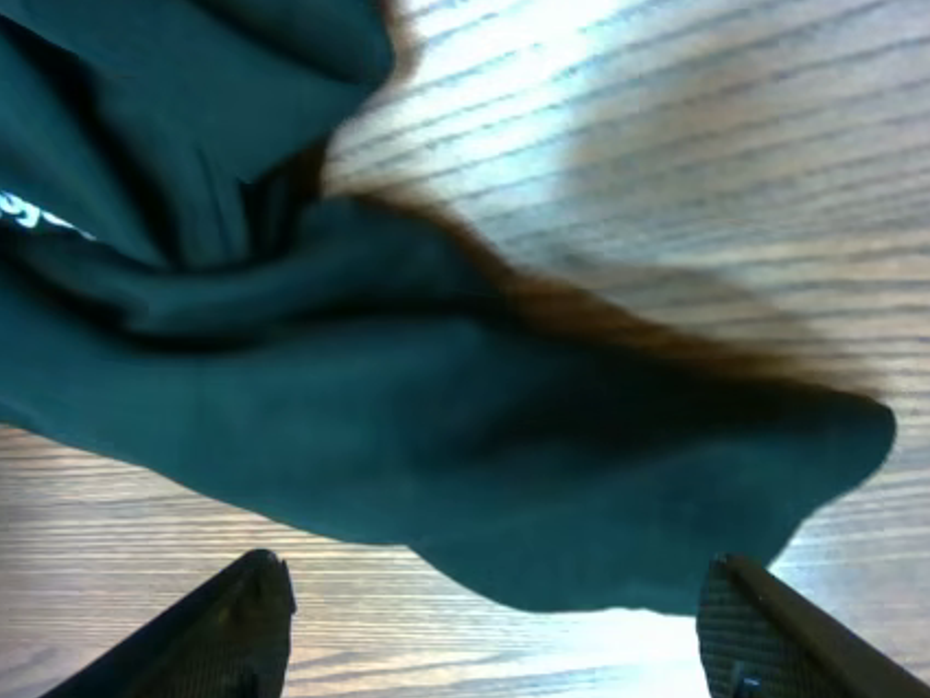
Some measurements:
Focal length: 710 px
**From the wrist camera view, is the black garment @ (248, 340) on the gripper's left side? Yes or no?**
yes

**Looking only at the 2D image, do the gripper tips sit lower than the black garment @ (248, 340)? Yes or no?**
yes

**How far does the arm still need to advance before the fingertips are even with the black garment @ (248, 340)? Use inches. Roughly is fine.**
around 4in

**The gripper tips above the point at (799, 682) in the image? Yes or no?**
yes

